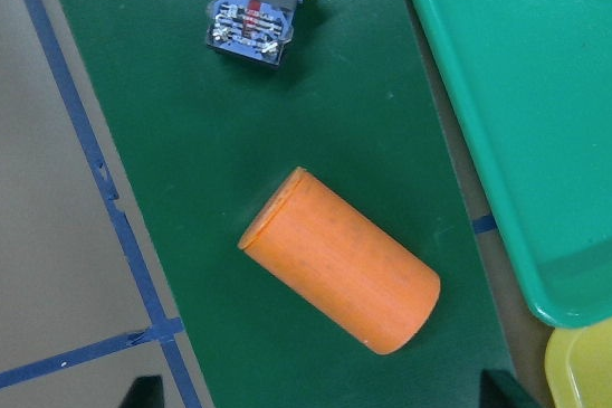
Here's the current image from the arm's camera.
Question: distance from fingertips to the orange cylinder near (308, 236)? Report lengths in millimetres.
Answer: Around 70mm to the orange cylinder near (308, 236).

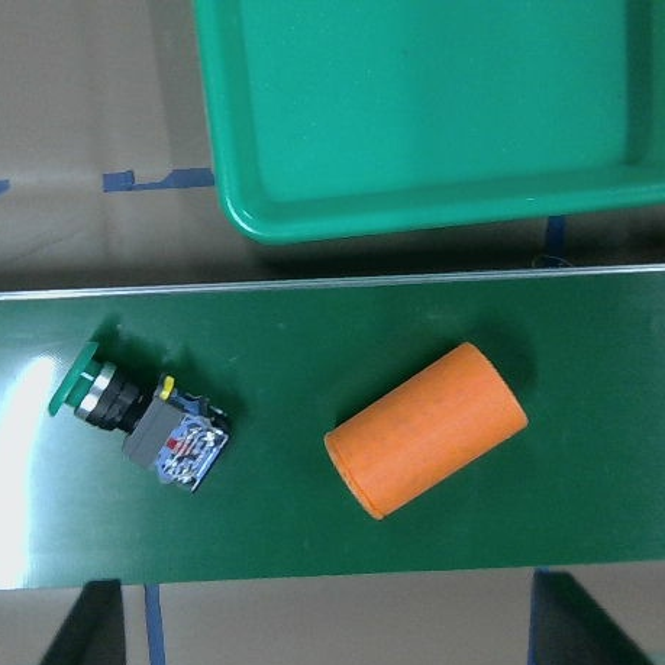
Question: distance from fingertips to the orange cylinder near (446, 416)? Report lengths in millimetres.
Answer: Around 154mm to the orange cylinder near (446, 416).

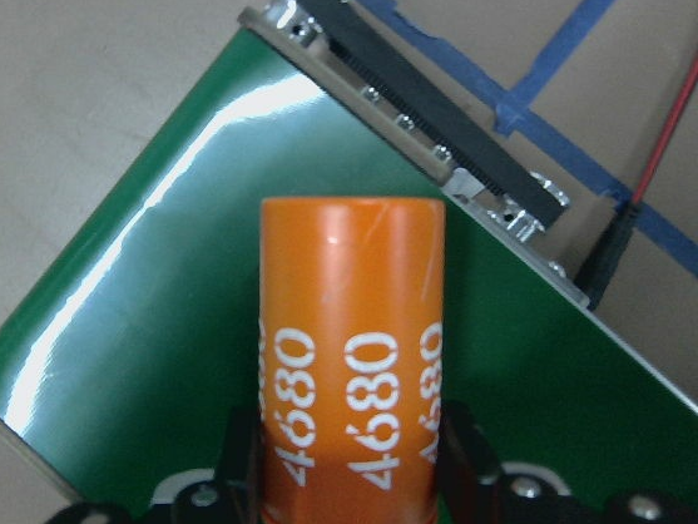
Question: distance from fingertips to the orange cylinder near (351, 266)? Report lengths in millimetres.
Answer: Around 58mm to the orange cylinder near (351, 266).

